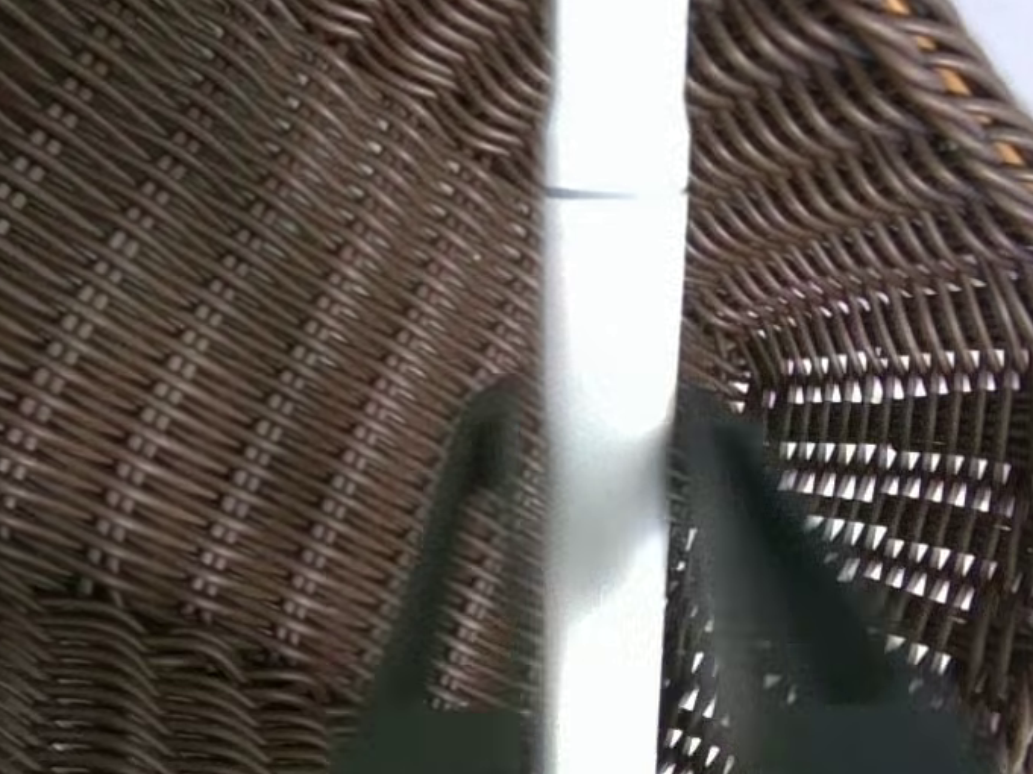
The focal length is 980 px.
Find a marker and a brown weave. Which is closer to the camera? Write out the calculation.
Marker: at (619, 116), depth ≈ 11.1 cm
Brown weave: at (6, 269), depth ≈ 17.8 cm
Comparison: 11.1 < 17.8
Closer to the camera: marker
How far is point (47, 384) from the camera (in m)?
0.182
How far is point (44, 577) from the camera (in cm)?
18.3
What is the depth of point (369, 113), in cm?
21.6
